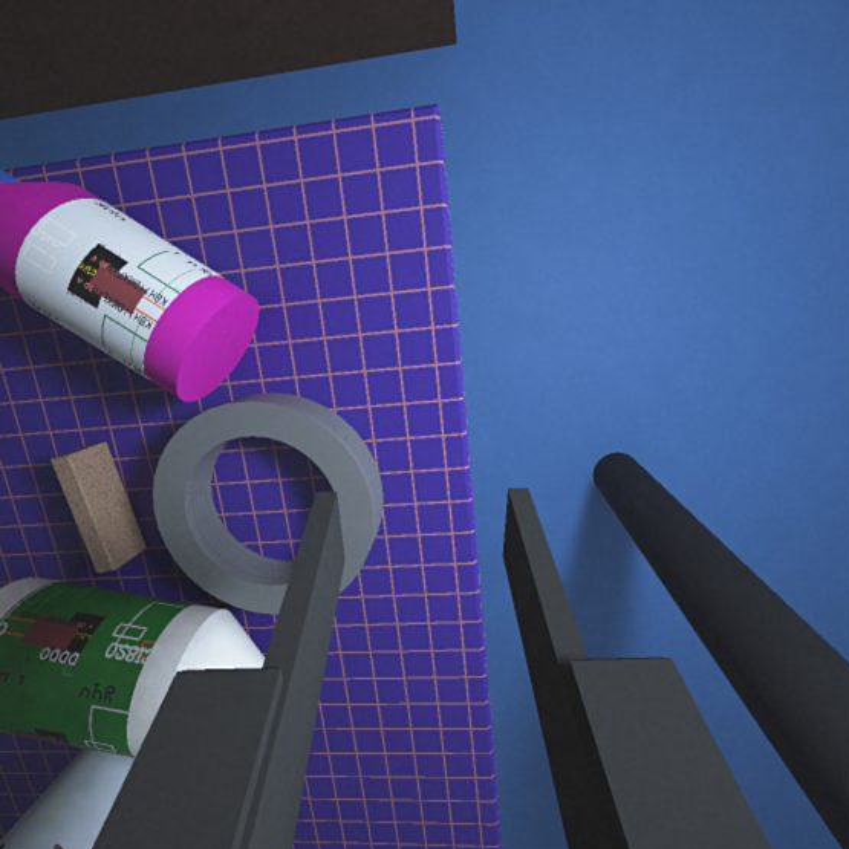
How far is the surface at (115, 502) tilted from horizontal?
90 deg.
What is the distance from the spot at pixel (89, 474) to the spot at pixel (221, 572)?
81mm.
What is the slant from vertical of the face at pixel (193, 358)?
0 deg.
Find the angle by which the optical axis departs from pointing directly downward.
15 deg.
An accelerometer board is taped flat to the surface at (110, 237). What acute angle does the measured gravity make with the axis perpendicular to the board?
51 deg.
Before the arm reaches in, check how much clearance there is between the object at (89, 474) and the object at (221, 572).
30mm.
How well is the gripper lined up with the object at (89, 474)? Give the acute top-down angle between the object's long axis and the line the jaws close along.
78 deg.
